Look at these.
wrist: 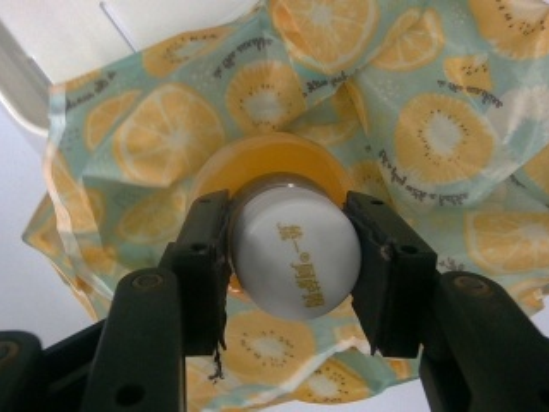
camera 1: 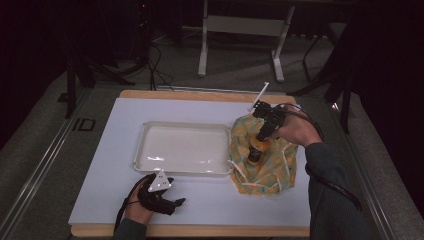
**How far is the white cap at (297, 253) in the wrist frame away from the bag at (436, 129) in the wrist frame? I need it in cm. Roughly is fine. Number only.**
13

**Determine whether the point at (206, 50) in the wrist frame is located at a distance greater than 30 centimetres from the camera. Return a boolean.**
False

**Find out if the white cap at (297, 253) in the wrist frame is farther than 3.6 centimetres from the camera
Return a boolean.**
True

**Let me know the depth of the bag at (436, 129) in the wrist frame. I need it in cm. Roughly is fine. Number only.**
19

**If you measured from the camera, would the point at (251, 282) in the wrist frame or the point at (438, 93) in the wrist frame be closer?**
point at (251, 282) in the wrist frame

